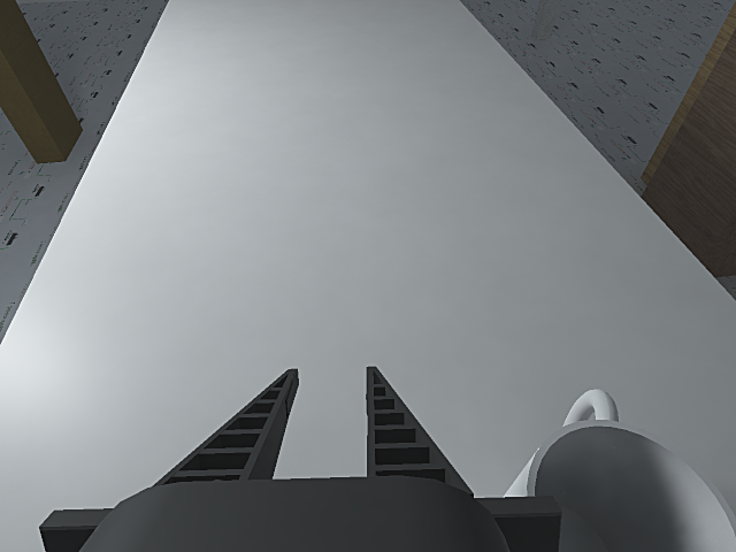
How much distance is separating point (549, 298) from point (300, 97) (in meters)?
0.445

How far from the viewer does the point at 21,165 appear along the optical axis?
6.802ft

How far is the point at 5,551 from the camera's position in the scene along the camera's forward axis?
25.0 centimetres

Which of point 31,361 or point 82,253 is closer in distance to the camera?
point 31,361

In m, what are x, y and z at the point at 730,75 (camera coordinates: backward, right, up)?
(-1.300, 1.069, 0.591)

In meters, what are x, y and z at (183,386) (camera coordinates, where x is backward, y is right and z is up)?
(-0.319, -0.133, -0.080)

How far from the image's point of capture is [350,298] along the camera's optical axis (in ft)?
1.228

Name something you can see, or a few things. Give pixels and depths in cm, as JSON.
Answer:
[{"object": "mug", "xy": [625, 488], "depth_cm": 21.5}]

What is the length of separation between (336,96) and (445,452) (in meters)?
0.510

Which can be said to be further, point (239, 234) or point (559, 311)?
point (239, 234)

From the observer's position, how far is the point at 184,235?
0.428 meters

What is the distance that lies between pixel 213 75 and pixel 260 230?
1.239 ft

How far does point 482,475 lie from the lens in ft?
0.908

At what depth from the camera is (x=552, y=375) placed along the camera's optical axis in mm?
324

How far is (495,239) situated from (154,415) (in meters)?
0.322

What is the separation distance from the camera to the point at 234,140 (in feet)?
1.788

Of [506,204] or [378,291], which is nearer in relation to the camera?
[378,291]

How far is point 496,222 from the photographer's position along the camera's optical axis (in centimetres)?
44.0
